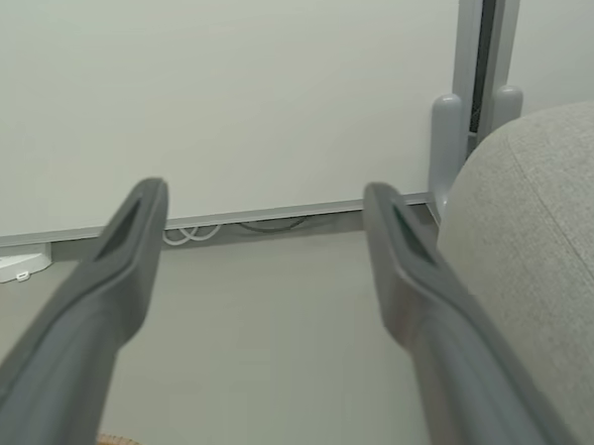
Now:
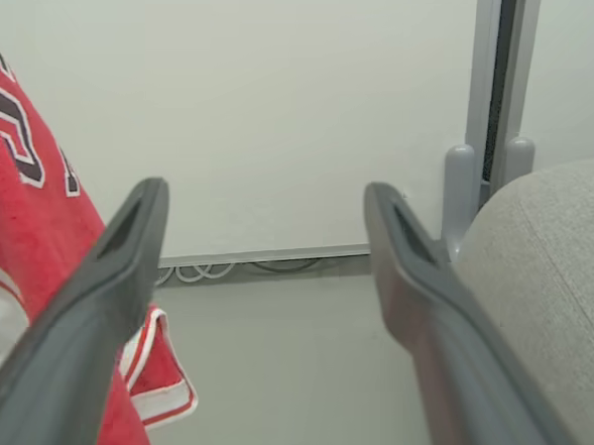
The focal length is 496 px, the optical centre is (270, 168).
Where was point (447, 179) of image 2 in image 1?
[434, 128]
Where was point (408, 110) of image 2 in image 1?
[394, 59]
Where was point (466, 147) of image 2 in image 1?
[453, 97]
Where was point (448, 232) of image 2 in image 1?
[435, 182]
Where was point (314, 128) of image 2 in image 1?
[296, 81]
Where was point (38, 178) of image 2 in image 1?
moved
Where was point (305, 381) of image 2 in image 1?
[294, 338]
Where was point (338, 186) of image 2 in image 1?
[323, 141]
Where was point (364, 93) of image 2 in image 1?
[347, 42]
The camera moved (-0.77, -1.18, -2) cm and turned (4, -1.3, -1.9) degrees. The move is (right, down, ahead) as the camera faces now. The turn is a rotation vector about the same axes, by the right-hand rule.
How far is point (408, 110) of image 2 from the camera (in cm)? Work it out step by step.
In image 1: (394, 59)
Lens distortion: small
Corrected for the turn = (394, 59) rotated by (-4, 1.3, 1.9) degrees = (407, 99)
Parallax in y = 99 - 110 = -11 px
Pixels from centre = 99 - 168 = -69 px
Depth = (focal length × move down - pixels from centre × move ahead) / parallax = (496 × (-1.18) - (-69) × (-2)) / (-11) = (-585.28 - 138) / (-11) = -723.28 / (-11) = 65.8 cm
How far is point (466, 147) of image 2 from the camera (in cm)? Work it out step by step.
In image 1: (453, 97)
Lens distortion: small
Corrected for the turn = (453, 97) rotated by (-4, 1.3, 1.9) degrees = (466, 138)
Parallax in y = 138 - 147 = -9 px, too small to triangulate
Estimated depth ≈ 68.2 cm
